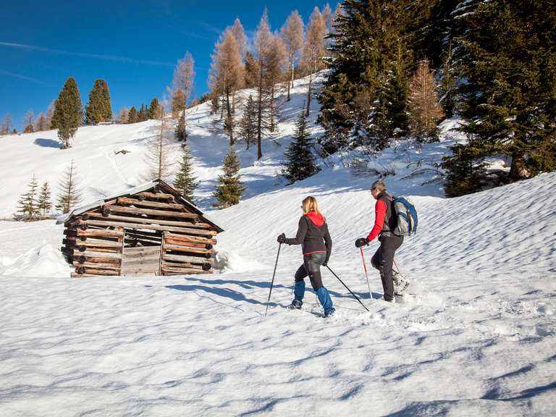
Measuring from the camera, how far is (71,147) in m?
55.9

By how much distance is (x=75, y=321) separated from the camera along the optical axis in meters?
5.88

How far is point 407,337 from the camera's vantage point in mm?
4434

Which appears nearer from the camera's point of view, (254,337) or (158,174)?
(254,337)

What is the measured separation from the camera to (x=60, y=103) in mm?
67000

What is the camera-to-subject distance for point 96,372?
11.9ft

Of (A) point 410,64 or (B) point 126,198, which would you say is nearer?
(B) point 126,198

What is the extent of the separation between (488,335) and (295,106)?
50.7 meters

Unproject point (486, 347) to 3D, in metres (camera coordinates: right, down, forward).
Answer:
(2.63, 1.74, 3.93)

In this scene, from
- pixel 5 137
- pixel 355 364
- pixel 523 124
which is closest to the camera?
pixel 355 364

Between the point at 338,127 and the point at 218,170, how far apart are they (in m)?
16.7

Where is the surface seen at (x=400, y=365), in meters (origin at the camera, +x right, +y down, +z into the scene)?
(1.42, 1.82, 3.62)

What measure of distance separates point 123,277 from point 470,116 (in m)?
17.6

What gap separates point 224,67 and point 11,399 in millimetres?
52493

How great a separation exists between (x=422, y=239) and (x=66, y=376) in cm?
1271

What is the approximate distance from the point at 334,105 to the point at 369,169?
8.53 m

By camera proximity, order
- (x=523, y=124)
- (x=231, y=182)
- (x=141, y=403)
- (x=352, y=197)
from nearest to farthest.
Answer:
(x=141, y=403) → (x=523, y=124) → (x=352, y=197) → (x=231, y=182)

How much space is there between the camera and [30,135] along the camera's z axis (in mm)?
67500

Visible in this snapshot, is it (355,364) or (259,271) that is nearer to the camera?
(355,364)

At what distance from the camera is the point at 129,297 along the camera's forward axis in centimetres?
773

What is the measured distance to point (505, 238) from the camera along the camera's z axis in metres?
10.4

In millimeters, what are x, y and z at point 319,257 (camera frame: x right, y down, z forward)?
(734, 862, 5516)

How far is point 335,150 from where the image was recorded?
29.7 m
